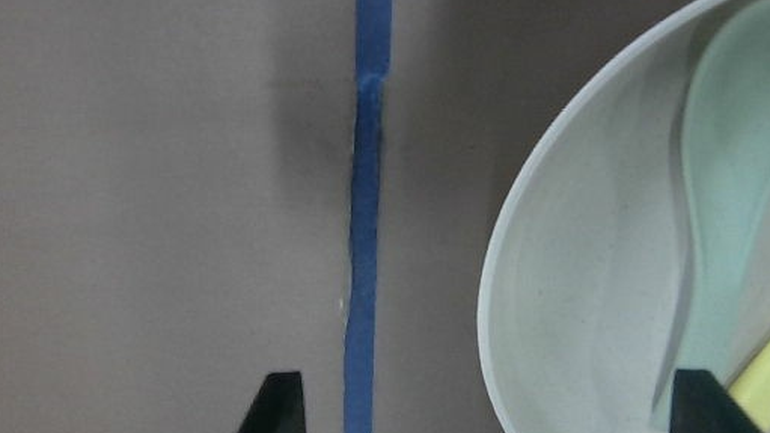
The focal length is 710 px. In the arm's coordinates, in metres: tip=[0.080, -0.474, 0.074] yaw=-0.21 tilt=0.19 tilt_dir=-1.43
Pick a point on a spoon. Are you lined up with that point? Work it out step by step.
Spoon: at (761, 71)
Where the gripper would land: (461, 258)
Error right in the image ≈ 0.089 m
Error up in the image ≈ 0.058 m
Image right, in the arm's axes = (cos(yaw), sin(yaw)) = (cos(-0.21), sin(-0.21)) = (0.978, -0.208)
Image up, in the arm's axes = (-sin(yaw), cos(yaw)) = (0.208, 0.978)
Move = error right · image right + error up · image up = 0.089 · (0.978, -0.208) + 0.058 · (0.208, 0.978) = (0.099, 0.038) m
Target = tip + move = (0.080, -0.474) + (0.099, 0.038) = (0.179, -0.436) m
Length of the move = √(0.099² + 0.038²) = 0.106 m
Lined up (within 0.02 m)? 0.106 ≥ 0.02, so no
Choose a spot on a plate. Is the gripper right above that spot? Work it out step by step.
Plate: at (583, 287)
Where the gripper would land: (461, 258)
Error right in the image ≈ 0.040 m
Error up in the image ≈ -0.012 m
Image right, in the arm's axes = (cos(yaw), sin(yaw)) = (cos(-0.21), sin(-0.21)) = (0.978, -0.208)
Image up, in the arm's axes = (-sin(yaw), cos(yaw)) = (0.208, 0.978)
Move = error right · image right + error up · image up = 0.040 · (0.978, -0.208) + (-0.012) · (0.208, 0.978) = (0.037, -0.020) m
Target = tip + move = (0.080, -0.474) + (0.037, -0.020) = (0.117, -0.494) m
Length of the move = √(0.037² + (-0.020)²) = 0.042 m
Lined up (within 0.02 m)? 0.042 ≥ 0.02, so no
